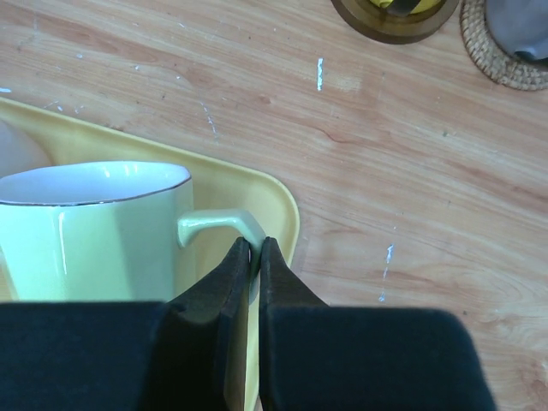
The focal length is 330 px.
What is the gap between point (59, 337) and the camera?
3.1 cm

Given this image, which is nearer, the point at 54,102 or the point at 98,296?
the point at 98,296

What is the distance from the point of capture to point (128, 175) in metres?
0.175

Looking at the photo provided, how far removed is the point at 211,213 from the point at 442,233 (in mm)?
186

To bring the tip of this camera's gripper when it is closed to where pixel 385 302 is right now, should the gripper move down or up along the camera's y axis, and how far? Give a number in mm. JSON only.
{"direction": "down", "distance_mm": 51}

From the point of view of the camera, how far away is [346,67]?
25.4 centimetres

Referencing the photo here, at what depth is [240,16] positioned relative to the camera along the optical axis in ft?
0.815

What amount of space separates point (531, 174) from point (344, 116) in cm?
15.8

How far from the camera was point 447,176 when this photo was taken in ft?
0.830

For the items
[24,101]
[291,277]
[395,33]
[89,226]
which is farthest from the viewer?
[395,33]

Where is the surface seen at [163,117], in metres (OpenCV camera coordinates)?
(-0.076, -0.060, 0.233)

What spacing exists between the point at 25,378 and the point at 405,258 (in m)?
0.245

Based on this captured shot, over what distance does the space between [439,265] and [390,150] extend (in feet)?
0.303

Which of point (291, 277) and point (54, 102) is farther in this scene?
point (54, 102)

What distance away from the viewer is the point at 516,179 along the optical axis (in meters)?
0.260

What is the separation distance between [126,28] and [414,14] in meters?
0.217

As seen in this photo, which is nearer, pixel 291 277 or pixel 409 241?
pixel 291 277

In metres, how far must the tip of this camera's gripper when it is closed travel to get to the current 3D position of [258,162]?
0.101

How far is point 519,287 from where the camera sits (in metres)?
0.249

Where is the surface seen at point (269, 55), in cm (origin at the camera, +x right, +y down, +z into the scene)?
(-0.2, -11.1, 24.8)

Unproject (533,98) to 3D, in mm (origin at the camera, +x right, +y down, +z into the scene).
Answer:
(215, -86, 270)

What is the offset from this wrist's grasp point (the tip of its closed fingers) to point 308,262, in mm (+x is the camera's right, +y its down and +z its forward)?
(32, 22, 84)

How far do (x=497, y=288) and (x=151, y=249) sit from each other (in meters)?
0.249

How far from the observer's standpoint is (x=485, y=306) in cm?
24.4

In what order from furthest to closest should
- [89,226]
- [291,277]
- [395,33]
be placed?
[395,33], [89,226], [291,277]

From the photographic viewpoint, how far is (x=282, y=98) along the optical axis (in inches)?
9.64

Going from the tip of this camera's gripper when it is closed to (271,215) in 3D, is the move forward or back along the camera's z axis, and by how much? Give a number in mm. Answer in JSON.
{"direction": "forward", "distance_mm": 81}
